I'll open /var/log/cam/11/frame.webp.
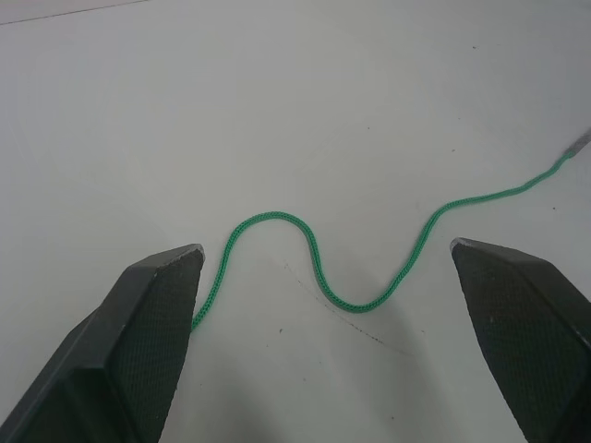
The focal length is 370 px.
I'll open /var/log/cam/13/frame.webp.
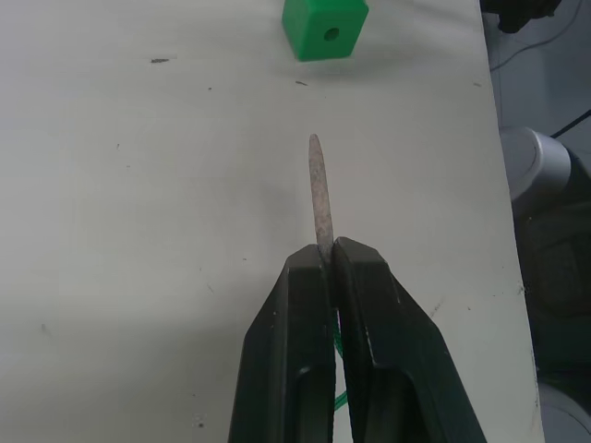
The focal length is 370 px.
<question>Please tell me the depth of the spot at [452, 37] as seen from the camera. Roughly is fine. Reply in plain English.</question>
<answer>The depth is 20 cm.</answer>
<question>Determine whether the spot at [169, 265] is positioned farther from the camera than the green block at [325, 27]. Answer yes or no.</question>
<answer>no</answer>
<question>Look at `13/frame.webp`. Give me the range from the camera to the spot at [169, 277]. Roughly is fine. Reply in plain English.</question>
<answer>Roughly 12 cm.</answer>
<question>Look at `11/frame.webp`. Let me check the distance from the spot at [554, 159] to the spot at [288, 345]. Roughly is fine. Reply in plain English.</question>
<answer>19 cm or so.</answer>
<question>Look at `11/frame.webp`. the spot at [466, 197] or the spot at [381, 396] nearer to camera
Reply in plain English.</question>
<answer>The spot at [381, 396] is closest.</answer>
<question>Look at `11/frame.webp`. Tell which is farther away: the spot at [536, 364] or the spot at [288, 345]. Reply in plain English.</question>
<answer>Farther: the spot at [288, 345]</answer>
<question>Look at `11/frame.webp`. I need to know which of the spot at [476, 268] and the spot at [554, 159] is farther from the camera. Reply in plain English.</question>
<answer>I'd go with the spot at [554, 159].</answer>
